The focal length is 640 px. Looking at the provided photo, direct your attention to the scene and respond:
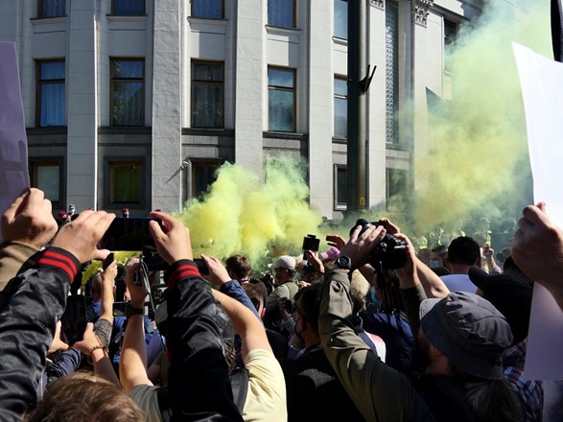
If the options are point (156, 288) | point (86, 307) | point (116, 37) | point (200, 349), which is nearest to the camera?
point (200, 349)

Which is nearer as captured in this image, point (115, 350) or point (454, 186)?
point (115, 350)

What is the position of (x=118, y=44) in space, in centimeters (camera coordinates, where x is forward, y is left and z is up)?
(2057, 524, 534)

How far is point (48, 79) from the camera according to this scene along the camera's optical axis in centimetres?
2083

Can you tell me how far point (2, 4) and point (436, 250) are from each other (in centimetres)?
1705

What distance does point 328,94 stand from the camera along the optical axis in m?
22.2

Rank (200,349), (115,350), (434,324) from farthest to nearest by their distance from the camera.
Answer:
(115,350)
(434,324)
(200,349)

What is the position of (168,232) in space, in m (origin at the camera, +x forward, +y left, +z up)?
(2.06, 0.36, -0.07)

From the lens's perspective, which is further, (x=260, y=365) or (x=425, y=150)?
(x=425, y=150)

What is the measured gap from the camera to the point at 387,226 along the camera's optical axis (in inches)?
134

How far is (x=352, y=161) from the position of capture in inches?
674

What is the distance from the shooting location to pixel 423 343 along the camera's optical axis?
259 centimetres

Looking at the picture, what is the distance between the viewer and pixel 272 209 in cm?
1859

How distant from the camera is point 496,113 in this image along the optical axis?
2339cm

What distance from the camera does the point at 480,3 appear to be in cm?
2961

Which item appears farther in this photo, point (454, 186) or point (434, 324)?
point (454, 186)

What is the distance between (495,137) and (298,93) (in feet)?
24.2

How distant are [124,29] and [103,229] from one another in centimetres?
2013

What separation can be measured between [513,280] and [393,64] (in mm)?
23097

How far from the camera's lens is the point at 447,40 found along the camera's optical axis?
28127 millimetres

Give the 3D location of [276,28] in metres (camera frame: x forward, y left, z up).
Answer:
(21.71, 0.16, 6.16)

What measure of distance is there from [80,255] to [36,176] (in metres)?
20.5

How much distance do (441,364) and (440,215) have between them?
21.8m
